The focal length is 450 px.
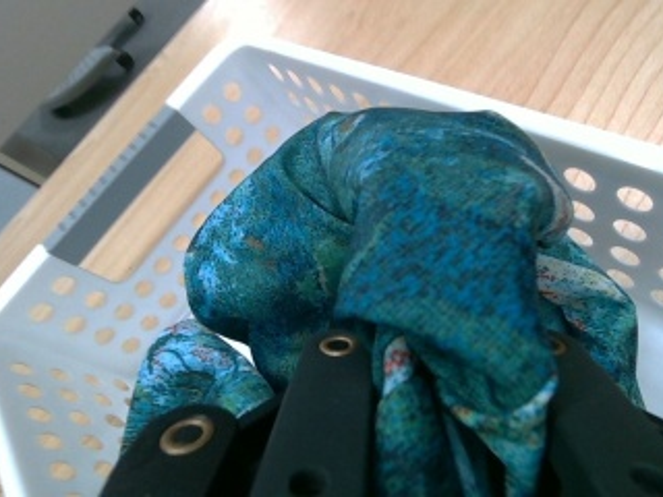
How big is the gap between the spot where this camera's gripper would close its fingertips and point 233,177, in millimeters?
138

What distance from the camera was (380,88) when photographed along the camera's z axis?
5.75 inches

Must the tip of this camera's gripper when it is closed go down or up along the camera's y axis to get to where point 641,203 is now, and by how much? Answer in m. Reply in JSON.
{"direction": "up", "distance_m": 0.018}

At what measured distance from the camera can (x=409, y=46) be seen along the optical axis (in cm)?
26.1

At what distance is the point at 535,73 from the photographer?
21.1 cm

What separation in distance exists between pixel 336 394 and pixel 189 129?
0.169 m

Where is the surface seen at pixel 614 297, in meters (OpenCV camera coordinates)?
(0.058, 0.010, 0.087)

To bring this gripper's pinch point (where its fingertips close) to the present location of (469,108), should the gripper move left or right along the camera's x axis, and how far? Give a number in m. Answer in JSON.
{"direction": "right", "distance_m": 0.019}

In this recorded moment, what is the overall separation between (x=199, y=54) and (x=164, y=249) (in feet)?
0.728

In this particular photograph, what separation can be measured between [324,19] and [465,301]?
30.2 cm

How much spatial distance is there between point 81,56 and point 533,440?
4.793 ft

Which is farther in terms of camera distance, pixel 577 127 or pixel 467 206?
pixel 577 127

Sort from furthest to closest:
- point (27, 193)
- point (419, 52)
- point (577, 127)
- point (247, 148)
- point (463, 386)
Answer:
1. point (27, 193)
2. point (419, 52)
3. point (247, 148)
4. point (577, 127)
5. point (463, 386)

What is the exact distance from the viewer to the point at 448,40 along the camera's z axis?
249 millimetres

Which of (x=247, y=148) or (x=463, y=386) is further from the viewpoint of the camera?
(x=247, y=148)

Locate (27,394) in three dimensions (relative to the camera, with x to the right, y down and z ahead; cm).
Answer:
(-11.2, 5.4, 17.4)

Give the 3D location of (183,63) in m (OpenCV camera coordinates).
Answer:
(-0.122, -0.154, 0.379)

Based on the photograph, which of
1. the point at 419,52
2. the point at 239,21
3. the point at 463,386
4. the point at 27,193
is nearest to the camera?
the point at 463,386

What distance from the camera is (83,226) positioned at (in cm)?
19.4

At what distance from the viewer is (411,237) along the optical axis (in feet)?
0.236

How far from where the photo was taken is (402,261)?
0.232ft

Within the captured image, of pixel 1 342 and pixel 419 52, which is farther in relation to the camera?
pixel 419 52

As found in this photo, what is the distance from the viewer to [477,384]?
0.206ft

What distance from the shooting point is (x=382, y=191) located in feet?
0.262

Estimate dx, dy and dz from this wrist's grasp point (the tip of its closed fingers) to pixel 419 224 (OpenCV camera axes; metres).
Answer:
(-0.005, -0.010, -0.039)

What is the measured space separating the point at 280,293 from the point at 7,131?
140.3 centimetres
